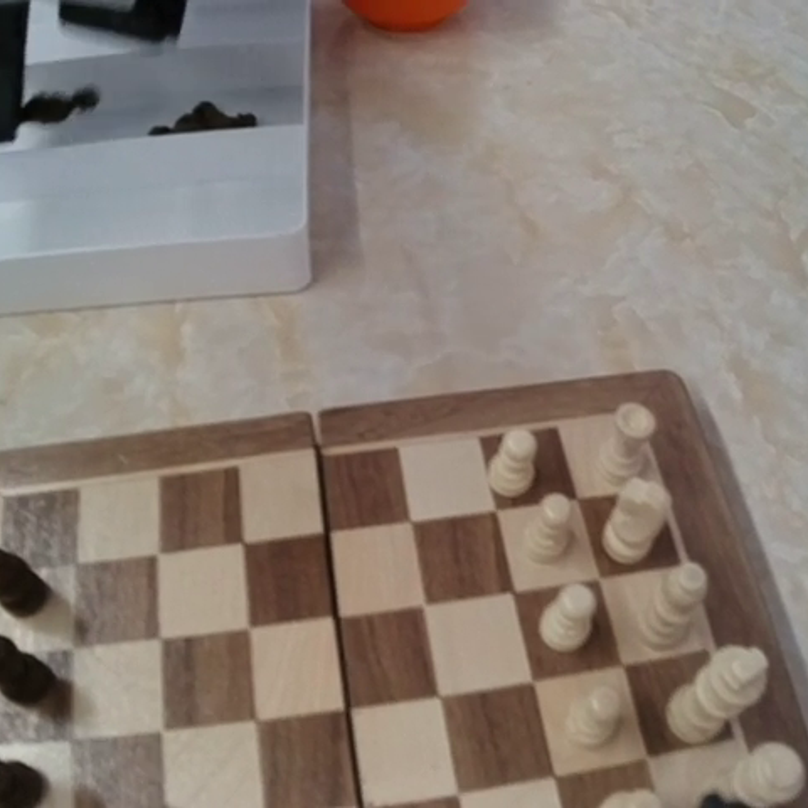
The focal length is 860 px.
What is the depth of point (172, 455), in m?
0.31
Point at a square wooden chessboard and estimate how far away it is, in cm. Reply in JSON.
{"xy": [251, 652], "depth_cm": 26.7}
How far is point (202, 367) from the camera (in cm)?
36.2
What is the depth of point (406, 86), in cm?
47.6
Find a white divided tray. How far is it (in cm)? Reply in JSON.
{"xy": [90, 211], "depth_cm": 41.3}
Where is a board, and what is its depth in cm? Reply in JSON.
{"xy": [460, 699], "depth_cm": 26.0}
